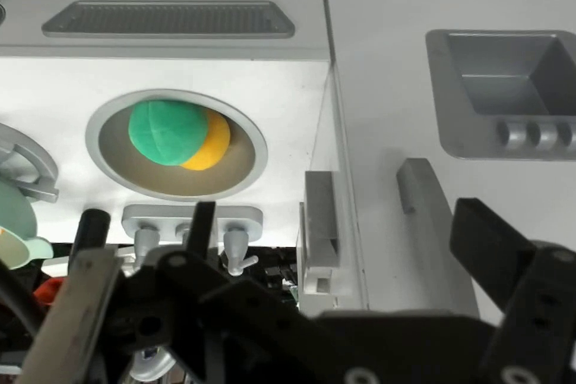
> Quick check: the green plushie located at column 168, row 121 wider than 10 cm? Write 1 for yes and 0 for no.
0
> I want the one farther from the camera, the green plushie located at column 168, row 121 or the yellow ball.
the yellow ball
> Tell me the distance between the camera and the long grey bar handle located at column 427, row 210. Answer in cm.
21.5 cm
